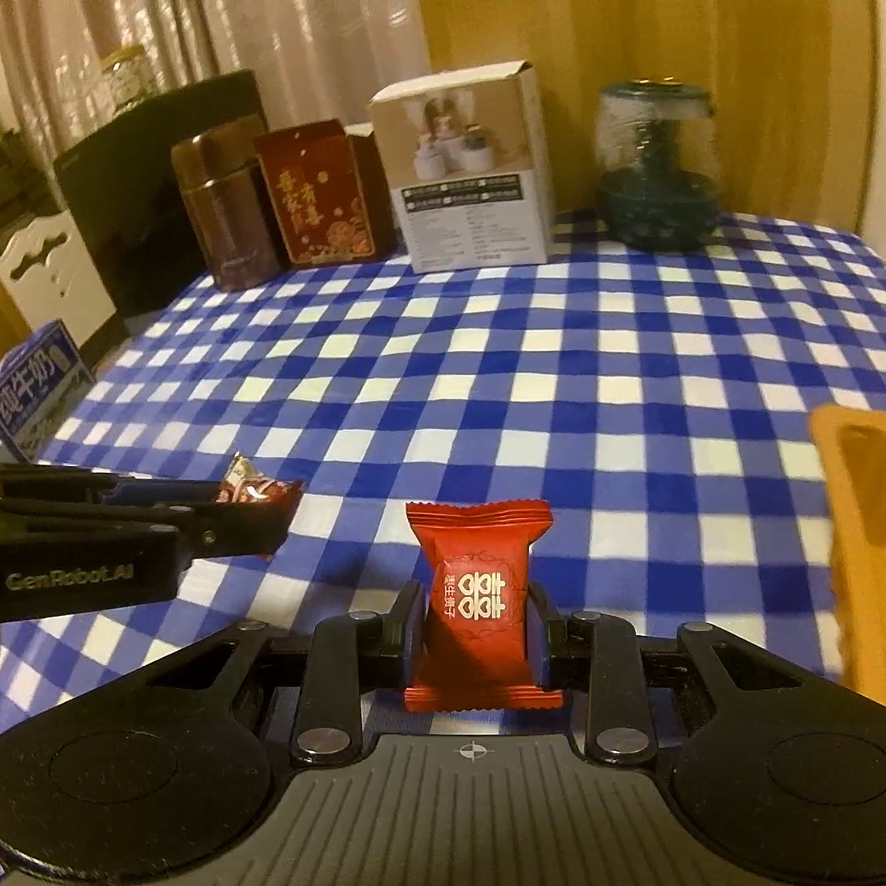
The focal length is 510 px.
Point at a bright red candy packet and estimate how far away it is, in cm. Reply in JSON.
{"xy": [471, 666], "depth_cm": 12.4}
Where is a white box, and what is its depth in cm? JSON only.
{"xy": [460, 140], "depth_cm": 36.2}
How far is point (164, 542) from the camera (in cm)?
10.9
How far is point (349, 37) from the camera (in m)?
0.975
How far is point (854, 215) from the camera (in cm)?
42.6
